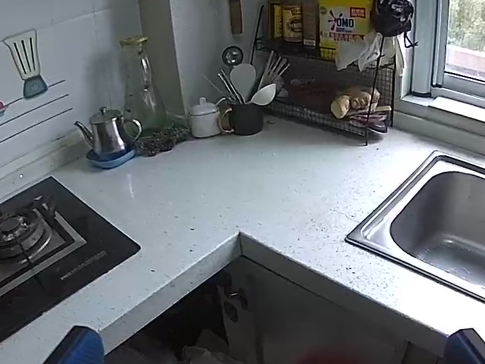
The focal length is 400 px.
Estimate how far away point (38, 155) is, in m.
0.88
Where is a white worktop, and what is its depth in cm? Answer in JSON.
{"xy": [239, 191], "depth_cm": 78.3}
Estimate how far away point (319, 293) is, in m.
0.61
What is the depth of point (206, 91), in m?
1.04
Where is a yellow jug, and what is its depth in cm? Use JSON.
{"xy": [345, 16], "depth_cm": 86.1}
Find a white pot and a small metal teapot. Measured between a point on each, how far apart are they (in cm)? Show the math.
White pot: at (206, 118), depth ≈ 96.5 cm
Small metal teapot: at (110, 131), depth ≈ 88.2 cm
Gap across the image ≈ 22.1 cm
Depth gap = 96.5 - 88.2 = 8.3 cm
Total distance = sqrt(gap across the image^2 + depth gap^2) = sqrt(22.1^2 + 8.3^2) = 23.6 cm
